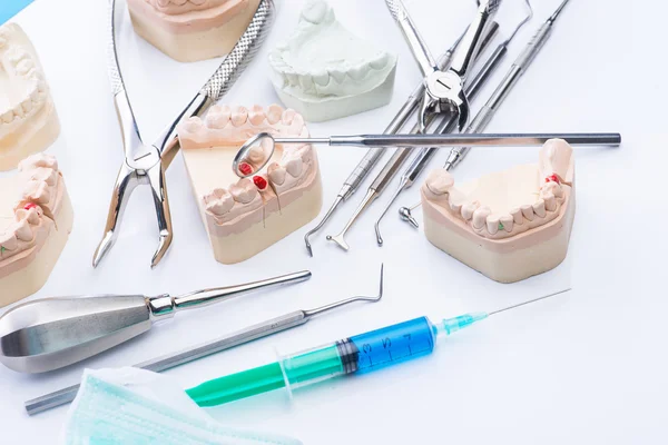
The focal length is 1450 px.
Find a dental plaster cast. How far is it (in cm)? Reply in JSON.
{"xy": [258, 195], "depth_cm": 62.0}
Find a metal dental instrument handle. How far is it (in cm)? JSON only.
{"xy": [415, 142], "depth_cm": 62.7}
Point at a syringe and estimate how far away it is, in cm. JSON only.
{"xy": [340, 358], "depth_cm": 57.9}
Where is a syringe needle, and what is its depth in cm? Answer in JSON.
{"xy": [529, 302], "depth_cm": 60.1}
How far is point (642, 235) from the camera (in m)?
0.619
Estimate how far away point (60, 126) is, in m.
0.698
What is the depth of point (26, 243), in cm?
61.7
